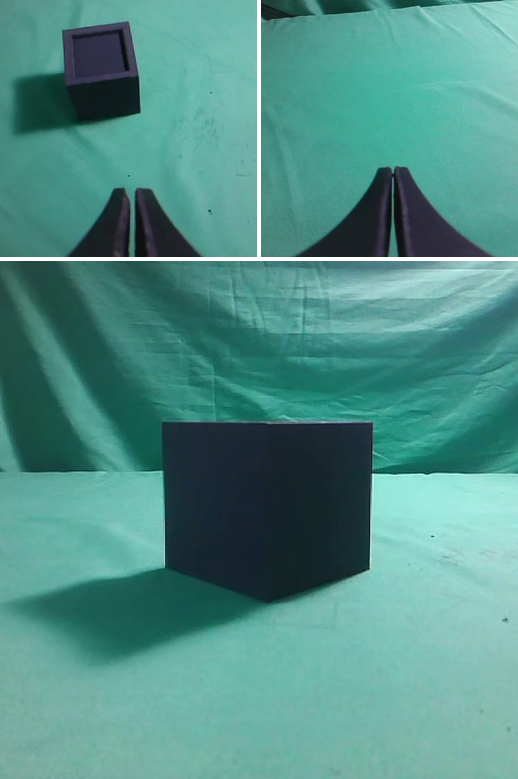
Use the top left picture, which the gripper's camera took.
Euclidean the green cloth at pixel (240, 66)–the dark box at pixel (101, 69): 20.0 cm
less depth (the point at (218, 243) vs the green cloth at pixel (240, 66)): the point at (218, 243)
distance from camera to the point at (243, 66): 45.4 cm
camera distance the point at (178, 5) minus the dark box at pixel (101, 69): 13.8 cm
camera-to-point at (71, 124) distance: 43.0 cm
